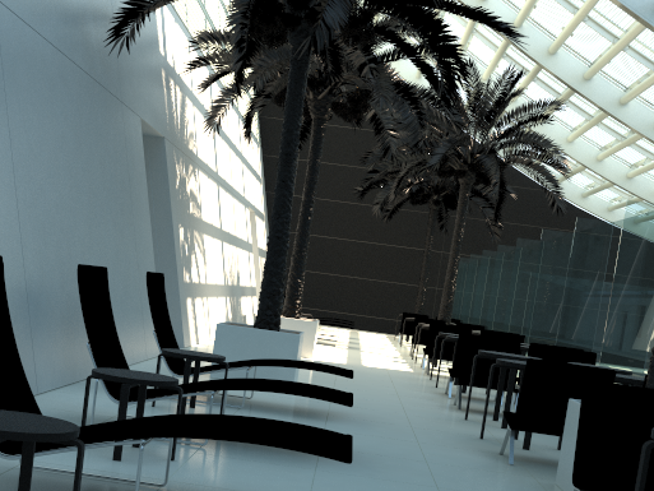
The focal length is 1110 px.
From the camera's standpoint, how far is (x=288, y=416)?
10192 mm

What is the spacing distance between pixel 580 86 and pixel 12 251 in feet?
61.7

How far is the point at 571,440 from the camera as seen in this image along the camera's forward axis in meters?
7.90

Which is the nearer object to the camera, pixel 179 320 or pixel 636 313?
pixel 636 313

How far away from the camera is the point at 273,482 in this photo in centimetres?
664

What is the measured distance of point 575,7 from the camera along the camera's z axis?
74.6 ft

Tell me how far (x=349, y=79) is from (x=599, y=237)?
18.2 feet

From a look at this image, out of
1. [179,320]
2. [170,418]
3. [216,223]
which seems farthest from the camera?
[216,223]

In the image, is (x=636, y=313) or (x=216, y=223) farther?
(x=216, y=223)

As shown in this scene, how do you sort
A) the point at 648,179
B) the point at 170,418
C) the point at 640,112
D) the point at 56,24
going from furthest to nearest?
the point at 648,179
the point at 640,112
the point at 56,24
the point at 170,418

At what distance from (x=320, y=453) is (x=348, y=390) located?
8772 mm

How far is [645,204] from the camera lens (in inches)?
510

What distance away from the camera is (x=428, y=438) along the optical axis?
10.0m

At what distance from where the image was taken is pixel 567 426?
8113 millimetres

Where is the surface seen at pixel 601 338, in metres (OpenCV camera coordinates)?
(3.72, 1.28, 15.31)

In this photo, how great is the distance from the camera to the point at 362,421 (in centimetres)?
1061

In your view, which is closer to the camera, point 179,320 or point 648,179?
point 179,320

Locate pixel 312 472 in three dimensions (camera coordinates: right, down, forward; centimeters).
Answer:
(-9, 149, 722)

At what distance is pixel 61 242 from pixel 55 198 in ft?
1.38

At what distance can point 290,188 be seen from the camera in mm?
13664

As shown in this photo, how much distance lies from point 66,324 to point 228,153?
673 inches

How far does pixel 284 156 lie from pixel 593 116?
1672cm

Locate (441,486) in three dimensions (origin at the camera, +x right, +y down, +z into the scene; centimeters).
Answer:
(77, 162, 738)
